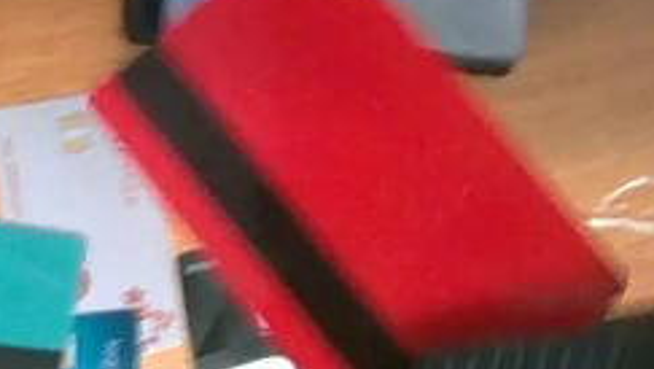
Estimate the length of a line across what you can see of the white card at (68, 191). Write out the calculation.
True size ≈ 9.5 cm
Opposite edges: (6, 109), (182, 341)
Size in pixels = sqrt((182 - 6)^2 + (341 - 109)^2) = 291 px
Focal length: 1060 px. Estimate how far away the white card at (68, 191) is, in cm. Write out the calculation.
Distance from the camera = focal length * true size / size in pixels = 1060 * 9.5 / 291 = 34.6 cm
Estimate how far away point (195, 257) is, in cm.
34.5
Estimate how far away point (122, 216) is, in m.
0.333
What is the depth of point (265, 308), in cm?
17.8
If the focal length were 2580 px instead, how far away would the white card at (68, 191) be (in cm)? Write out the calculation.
Distance from the camera = focal length * true size / size in pixels = 2580 * 9.5 / 291 = 84.2 cm
